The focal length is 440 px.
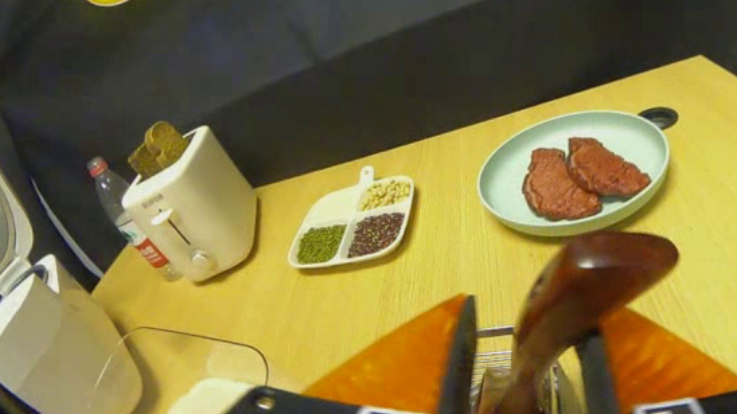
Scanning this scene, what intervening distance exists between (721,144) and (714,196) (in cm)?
9.3

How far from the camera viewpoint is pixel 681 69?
475 mm

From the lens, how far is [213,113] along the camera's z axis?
28.69 inches

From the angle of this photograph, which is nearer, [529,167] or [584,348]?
[584,348]

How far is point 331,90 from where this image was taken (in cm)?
66.0

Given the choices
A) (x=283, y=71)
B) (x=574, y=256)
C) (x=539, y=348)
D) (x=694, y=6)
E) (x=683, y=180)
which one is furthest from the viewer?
(x=283, y=71)

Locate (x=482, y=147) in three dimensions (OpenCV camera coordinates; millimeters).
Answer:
(156, -93, 572)

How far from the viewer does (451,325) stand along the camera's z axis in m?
0.134

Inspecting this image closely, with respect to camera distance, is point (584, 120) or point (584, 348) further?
point (584, 120)

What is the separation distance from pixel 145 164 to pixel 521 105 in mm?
569

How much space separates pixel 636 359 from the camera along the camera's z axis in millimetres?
94

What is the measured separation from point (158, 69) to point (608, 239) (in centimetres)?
79.5

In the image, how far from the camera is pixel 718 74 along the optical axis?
16.32 inches

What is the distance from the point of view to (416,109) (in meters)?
0.649

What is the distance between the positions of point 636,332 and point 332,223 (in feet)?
1.545

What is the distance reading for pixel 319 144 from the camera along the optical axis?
0.725 m

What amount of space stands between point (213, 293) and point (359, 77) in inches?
16.64

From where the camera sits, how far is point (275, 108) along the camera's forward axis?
70.1cm

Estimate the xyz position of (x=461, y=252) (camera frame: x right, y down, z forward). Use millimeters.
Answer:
(90, 52, 423)

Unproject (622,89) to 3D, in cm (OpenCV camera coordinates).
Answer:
(35.7, -18.4, 51.4)

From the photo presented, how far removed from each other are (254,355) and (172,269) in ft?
0.912

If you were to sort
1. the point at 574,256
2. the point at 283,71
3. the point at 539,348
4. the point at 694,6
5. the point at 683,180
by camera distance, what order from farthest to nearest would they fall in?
1. the point at 283,71
2. the point at 694,6
3. the point at 683,180
4. the point at 539,348
5. the point at 574,256
